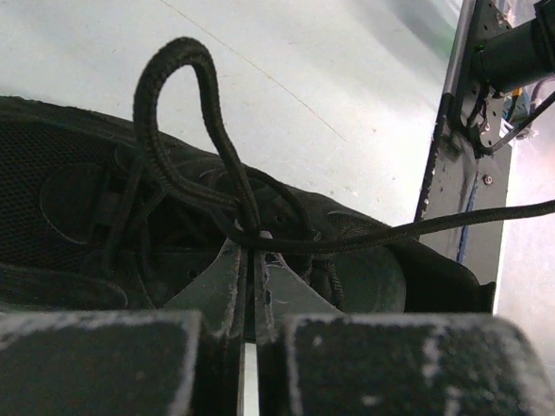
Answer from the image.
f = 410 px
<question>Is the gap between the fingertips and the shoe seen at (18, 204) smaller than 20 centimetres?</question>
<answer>yep</answer>
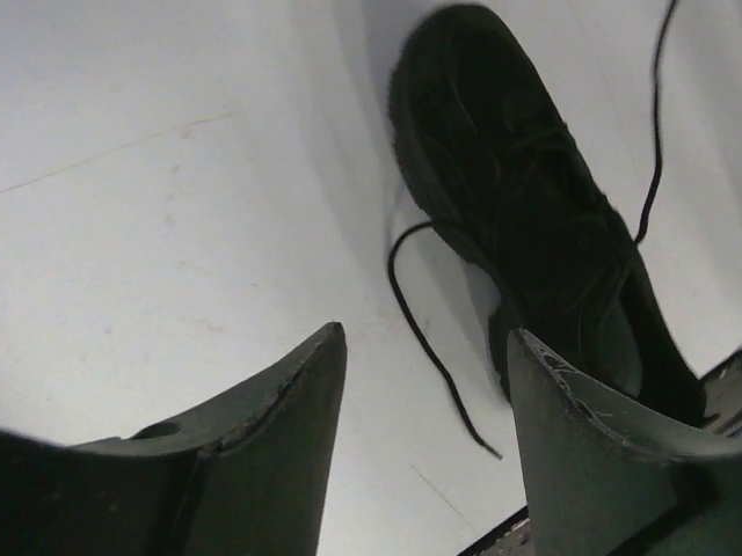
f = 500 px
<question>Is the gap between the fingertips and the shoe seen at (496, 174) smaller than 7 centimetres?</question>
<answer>nope</answer>
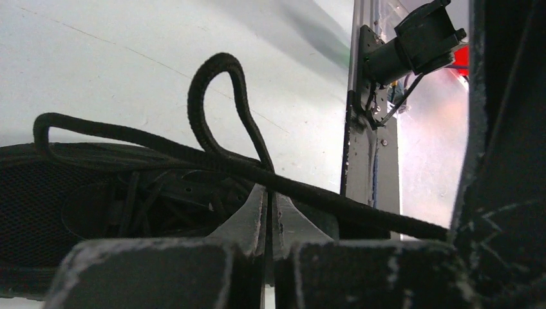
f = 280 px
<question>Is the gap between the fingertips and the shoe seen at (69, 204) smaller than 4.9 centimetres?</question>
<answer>nope</answer>
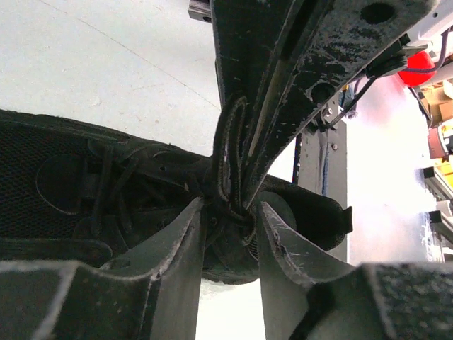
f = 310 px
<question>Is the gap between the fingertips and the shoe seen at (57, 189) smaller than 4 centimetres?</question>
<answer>nope</answer>
